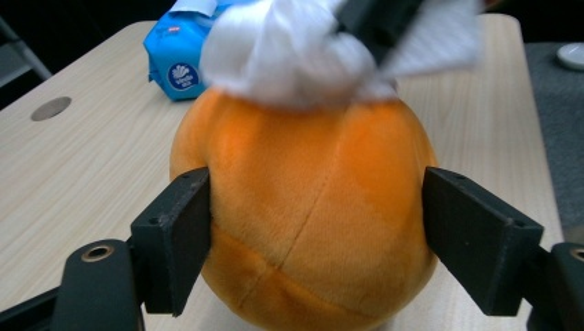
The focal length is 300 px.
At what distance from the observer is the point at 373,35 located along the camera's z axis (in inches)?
3.22

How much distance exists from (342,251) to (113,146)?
0.298 metres

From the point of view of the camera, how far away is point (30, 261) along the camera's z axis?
0.731ft

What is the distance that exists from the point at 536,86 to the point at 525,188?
131.0 centimetres

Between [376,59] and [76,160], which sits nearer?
[376,59]

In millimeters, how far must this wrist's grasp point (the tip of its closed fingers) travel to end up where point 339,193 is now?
37

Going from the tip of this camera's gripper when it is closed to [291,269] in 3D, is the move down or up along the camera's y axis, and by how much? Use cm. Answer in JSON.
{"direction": "down", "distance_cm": 2.0}

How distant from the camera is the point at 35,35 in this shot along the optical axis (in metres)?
1.509

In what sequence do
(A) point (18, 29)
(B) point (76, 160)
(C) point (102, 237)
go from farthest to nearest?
(A) point (18, 29) → (B) point (76, 160) → (C) point (102, 237)

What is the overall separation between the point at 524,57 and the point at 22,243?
0.471 metres

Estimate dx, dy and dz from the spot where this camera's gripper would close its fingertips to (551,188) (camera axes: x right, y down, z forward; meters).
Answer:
(0.158, 0.007, 0.078)

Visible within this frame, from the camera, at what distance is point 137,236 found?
6.4 cm

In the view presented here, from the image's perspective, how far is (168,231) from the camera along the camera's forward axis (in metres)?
0.063

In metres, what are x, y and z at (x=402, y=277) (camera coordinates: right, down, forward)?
(0.031, 0.031, 0.082)

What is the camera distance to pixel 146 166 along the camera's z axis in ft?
0.891

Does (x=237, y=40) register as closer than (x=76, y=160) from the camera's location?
Yes

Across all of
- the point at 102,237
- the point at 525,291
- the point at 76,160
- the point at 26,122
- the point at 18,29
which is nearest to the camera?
the point at 525,291

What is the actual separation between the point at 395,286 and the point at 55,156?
355 mm

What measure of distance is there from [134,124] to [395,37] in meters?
0.309

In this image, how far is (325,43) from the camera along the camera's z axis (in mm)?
76

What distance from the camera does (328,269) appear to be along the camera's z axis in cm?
7.7

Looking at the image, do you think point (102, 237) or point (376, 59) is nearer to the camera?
point (376, 59)

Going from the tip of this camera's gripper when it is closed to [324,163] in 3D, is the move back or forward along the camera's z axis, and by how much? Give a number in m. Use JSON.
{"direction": "back", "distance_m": 0.036}

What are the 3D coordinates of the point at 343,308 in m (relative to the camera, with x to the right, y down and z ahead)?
(0.014, 0.038, 0.079)

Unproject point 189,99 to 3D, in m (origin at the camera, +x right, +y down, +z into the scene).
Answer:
(-0.114, -0.073, 0.332)

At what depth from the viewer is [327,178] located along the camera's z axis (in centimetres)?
7.7

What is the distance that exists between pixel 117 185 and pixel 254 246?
23.1cm
